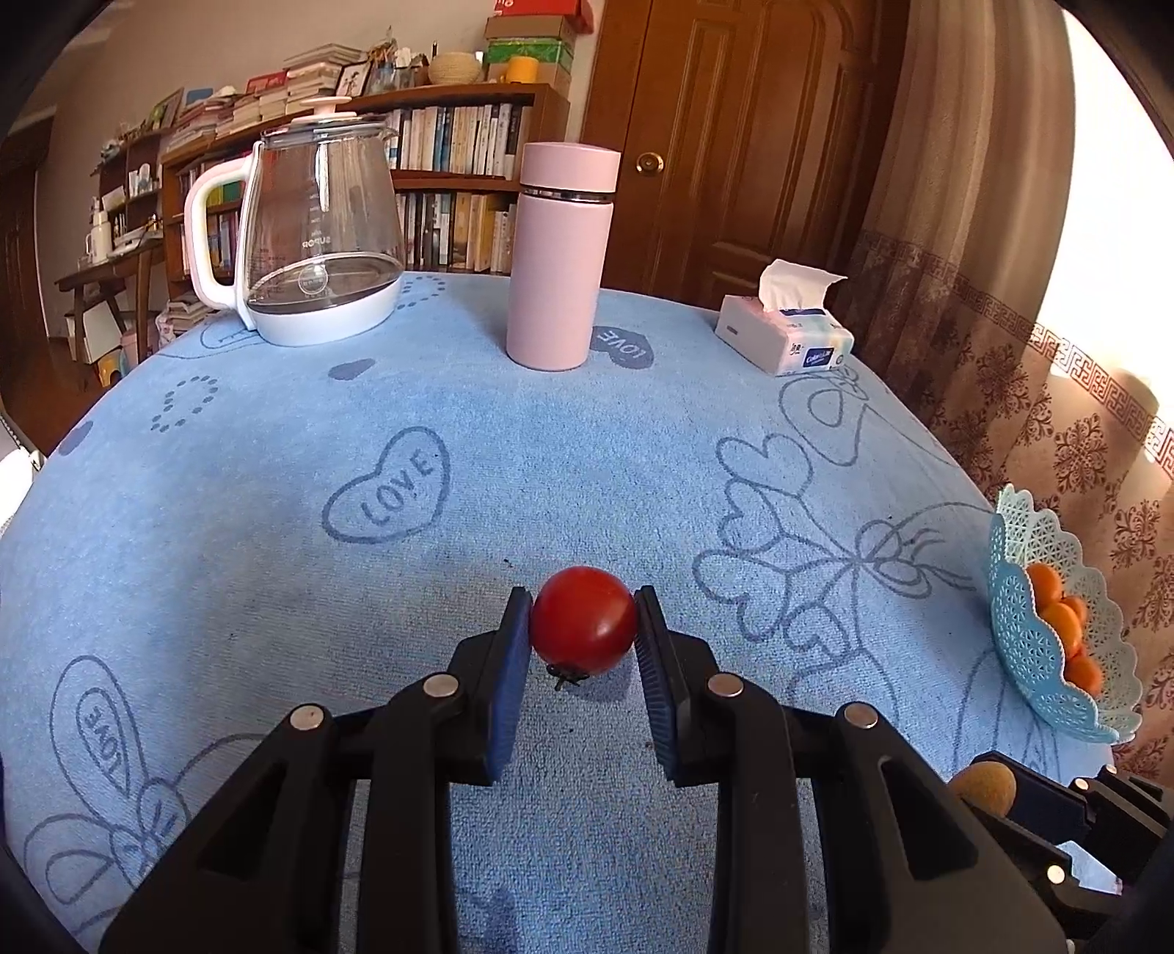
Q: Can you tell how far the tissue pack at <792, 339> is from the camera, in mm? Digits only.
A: 355
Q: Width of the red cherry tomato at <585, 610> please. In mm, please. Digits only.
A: 28
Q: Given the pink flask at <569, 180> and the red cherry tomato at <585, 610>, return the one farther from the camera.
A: pink flask
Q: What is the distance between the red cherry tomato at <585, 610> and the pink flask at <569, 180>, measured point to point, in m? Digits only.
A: 0.245
